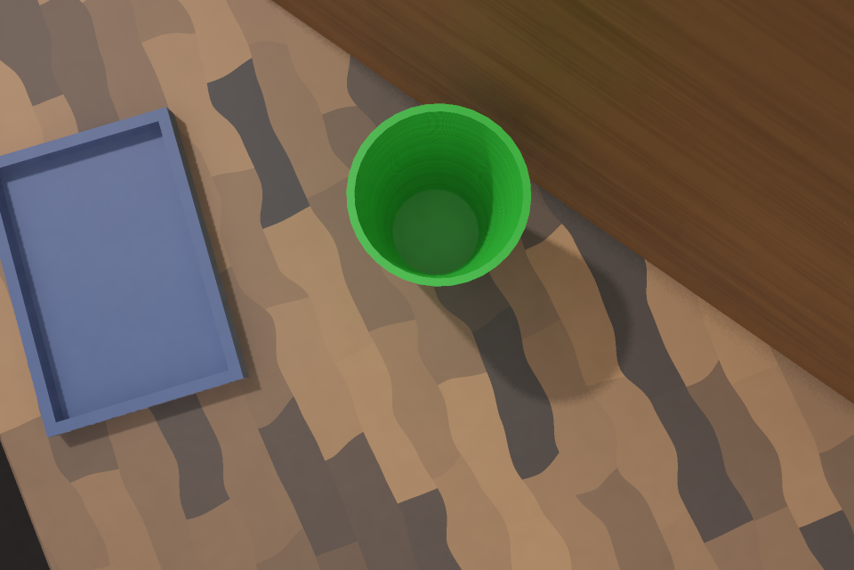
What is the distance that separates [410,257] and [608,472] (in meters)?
0.144

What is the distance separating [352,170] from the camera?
30.5cm

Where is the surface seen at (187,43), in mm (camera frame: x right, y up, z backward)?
(-123, 124, -414)

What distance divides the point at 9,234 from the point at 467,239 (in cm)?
22.6

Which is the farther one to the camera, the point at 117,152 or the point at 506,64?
the point at 117,152

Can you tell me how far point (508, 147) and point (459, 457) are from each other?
0.544 feet

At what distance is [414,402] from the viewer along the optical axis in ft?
1.313

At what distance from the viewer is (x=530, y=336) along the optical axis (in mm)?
403

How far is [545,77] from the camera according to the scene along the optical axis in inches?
10.98

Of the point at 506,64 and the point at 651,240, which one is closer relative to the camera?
the point at 506,64

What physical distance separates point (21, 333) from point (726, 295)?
0.335 m

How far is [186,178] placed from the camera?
0.396 metres

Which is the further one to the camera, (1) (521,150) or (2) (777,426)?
(2) (777,426)

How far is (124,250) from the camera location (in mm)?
403

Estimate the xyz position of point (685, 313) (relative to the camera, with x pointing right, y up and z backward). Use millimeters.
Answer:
(129, -14, -404)

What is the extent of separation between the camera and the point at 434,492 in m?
0.397

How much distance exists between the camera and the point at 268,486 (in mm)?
397
